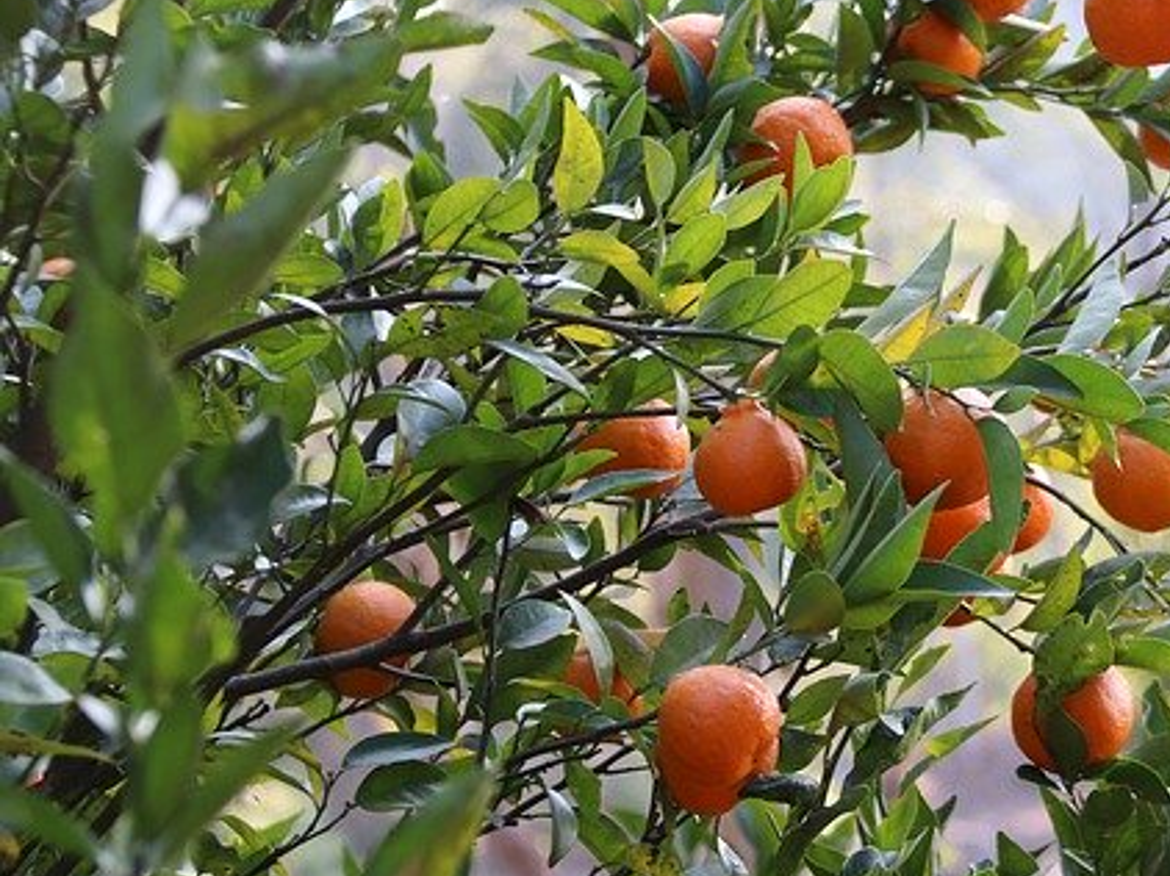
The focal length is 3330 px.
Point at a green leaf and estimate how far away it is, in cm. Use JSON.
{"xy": [112, 408], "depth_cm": 96.4}
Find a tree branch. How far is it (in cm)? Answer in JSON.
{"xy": [467, 627], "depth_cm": 146.9}
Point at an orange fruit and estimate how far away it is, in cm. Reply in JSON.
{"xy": [716, 736], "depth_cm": 136.0}
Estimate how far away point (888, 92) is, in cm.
167.9
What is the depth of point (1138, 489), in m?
1.557
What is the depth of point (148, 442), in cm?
96.9
